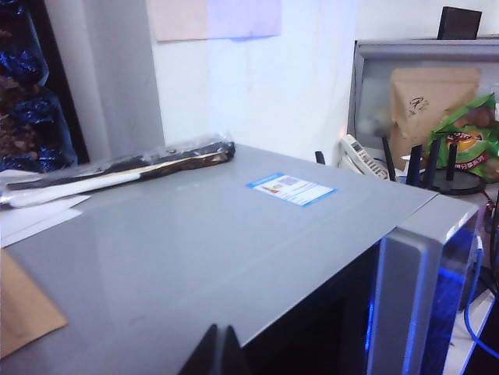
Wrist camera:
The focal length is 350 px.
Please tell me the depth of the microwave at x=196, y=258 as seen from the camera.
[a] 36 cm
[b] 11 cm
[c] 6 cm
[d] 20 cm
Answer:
d
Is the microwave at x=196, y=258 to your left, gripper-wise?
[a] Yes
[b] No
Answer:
a
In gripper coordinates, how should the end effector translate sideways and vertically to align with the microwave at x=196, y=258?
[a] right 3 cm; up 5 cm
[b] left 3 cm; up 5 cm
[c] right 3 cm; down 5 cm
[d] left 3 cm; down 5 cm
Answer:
d
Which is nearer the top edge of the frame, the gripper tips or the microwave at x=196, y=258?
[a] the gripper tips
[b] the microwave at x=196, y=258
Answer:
b
